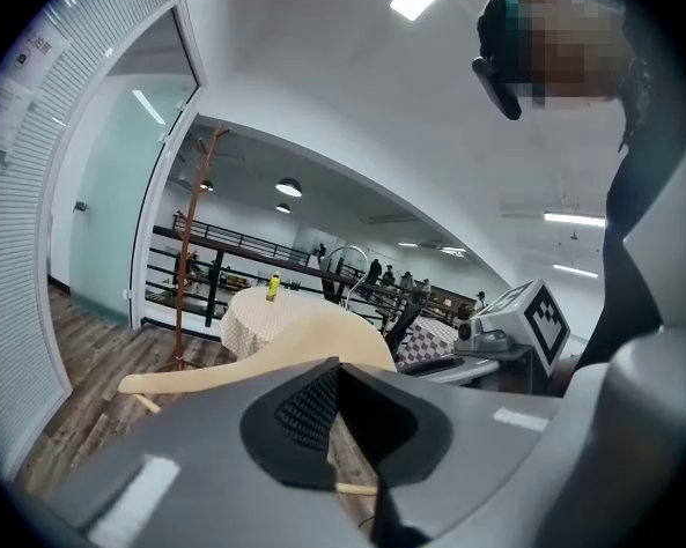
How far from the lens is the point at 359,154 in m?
1.837

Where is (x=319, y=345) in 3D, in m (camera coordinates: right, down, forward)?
(-0.020, 0.062, 0.144)

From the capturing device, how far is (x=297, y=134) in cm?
151.2

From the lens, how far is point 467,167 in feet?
7.906

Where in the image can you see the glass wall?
(108, 213)

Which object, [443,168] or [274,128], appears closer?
[274,128]

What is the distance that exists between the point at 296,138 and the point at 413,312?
2117 mm

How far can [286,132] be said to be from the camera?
1459mm

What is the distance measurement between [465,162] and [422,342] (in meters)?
2.996

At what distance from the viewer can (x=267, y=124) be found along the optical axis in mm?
1365

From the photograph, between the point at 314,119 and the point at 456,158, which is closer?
the point at 314,119

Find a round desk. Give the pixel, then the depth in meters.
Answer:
[246,324], 0.787 meters

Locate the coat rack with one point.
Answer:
(186, 254)

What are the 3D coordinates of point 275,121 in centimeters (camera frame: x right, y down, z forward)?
(-68.0, -157.3, 139.5)

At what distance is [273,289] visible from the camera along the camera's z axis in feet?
3.850

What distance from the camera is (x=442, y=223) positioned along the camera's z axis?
261.7cm

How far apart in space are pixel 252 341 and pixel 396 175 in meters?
2.407

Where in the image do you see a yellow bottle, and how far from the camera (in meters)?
[273, 287], 1.170 meters

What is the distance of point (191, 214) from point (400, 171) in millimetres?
2364

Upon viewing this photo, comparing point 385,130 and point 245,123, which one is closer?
point 245,123

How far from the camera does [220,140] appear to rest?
11.994 ft
